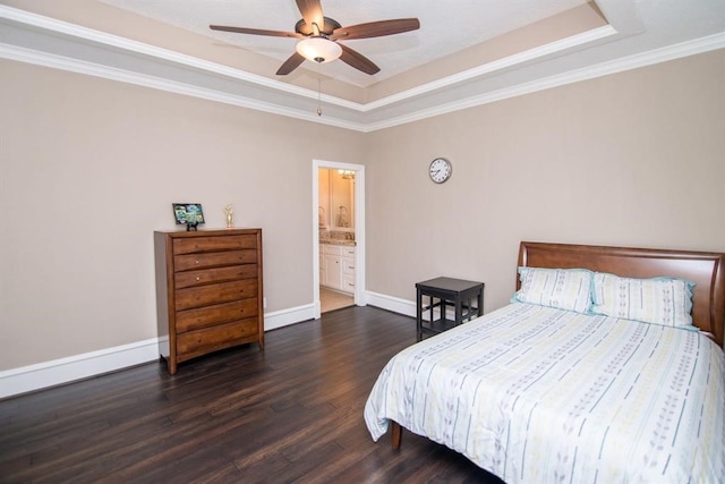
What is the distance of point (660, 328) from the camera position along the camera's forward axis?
2.53 meters

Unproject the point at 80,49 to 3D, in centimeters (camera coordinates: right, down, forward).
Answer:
(-223, -153, 277)

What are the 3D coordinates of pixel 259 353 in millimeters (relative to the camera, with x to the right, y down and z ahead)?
(-1081, 1171, 3682)

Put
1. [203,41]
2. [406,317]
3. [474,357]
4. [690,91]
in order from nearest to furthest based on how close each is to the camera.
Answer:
[474,357]
[690,91]
[203,41]
[406,317]

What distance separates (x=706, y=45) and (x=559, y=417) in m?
3.03

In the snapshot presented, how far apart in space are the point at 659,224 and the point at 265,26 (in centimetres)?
374

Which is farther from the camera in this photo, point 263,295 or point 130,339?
point 263,295

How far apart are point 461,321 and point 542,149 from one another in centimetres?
196

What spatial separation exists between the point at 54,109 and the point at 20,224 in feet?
3.25

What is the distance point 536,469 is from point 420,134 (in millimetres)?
3876

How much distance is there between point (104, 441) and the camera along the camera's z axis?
2.28 m

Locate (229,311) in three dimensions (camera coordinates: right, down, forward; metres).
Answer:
(-1.34, 0.70, 3.52)

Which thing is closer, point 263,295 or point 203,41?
point 203,41

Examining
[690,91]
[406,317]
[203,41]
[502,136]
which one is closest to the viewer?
[690,91]

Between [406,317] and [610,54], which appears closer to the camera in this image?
[610,54]

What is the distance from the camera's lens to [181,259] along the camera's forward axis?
3172 mm

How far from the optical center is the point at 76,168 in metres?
3.02

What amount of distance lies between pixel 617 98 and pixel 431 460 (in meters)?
3.28

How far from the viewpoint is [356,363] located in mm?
3426

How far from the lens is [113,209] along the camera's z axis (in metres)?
3.22

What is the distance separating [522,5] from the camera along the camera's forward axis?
274 cm

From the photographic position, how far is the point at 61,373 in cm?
301

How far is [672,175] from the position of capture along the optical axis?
2.81 m
